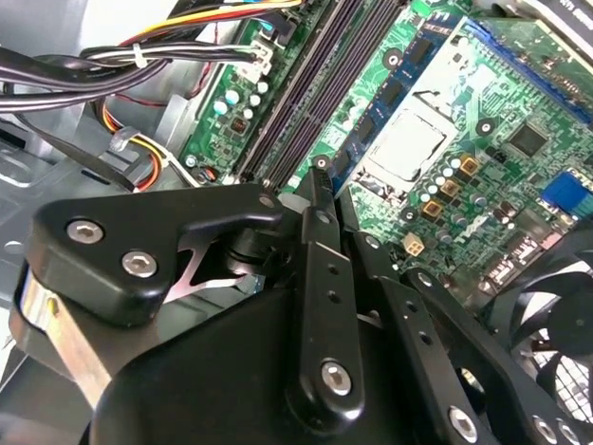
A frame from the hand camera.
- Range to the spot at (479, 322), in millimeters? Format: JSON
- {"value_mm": 246}
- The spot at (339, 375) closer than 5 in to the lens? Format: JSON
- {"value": true}
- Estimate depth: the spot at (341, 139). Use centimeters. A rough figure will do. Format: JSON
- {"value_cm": 24}
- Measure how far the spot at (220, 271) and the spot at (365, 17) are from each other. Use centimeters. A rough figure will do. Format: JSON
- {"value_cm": 17}
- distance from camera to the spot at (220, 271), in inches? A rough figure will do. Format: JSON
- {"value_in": 4}
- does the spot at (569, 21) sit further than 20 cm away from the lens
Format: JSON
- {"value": false}
